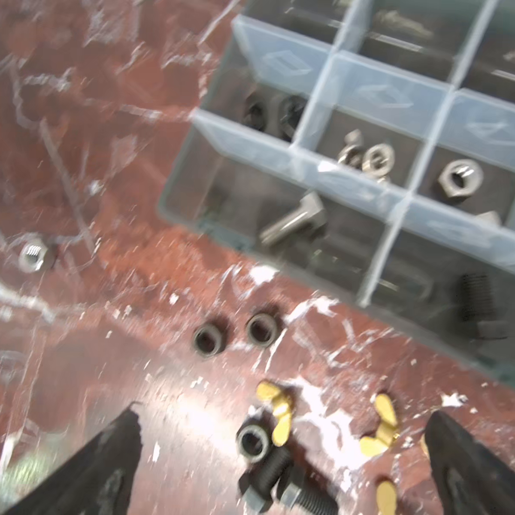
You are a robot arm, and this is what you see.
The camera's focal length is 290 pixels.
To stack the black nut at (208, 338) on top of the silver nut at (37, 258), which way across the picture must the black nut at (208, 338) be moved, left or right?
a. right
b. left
b

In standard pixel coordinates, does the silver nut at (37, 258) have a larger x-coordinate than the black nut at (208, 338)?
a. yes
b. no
b

